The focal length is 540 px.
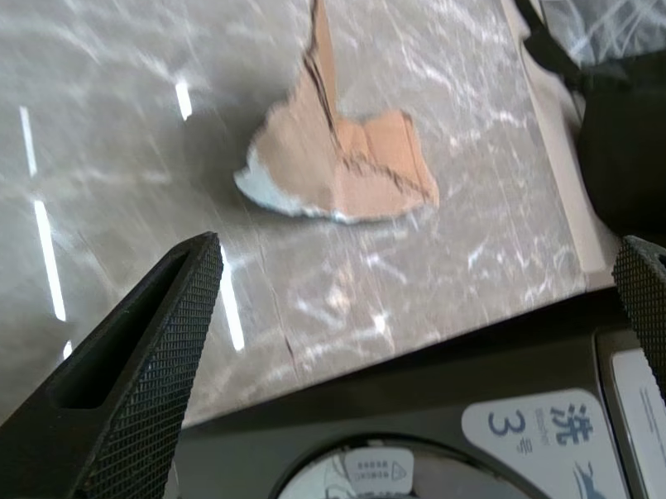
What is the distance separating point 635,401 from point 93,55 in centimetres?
46.6

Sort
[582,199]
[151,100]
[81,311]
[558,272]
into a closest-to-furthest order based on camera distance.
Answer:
[81,311]
[151,100]
[558,272]
[582,199]

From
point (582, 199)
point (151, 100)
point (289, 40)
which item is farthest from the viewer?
point (582, 199)

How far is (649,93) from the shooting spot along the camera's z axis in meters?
0.519

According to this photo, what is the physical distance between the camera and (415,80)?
31.0cm

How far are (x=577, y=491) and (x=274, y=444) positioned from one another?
394 millimetres

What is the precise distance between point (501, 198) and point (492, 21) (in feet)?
0.662

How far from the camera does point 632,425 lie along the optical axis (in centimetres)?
43.4

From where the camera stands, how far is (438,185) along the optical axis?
29.5cm

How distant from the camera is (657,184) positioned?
515 millimetres

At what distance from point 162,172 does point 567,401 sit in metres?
0.438

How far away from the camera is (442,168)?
30.5 cm

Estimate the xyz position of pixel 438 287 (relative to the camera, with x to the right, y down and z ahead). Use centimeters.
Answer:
(5.3, 1.9, 26.2)

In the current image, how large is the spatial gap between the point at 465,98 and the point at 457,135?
45mm

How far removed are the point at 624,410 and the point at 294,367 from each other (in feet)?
1.271

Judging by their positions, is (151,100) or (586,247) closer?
(151,100)

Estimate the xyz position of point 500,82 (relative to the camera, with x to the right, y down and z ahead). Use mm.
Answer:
(139, -138, 438)

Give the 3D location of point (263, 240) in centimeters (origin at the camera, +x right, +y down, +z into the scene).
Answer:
(-2.2, -0.3, 18.0)

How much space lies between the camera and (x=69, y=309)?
0.127 metres

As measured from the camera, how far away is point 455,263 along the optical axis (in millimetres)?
284

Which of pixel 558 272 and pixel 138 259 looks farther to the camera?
pixel 558 272

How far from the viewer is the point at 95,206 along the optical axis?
139mm

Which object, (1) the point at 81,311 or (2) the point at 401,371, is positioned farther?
(2) the point at 401,371
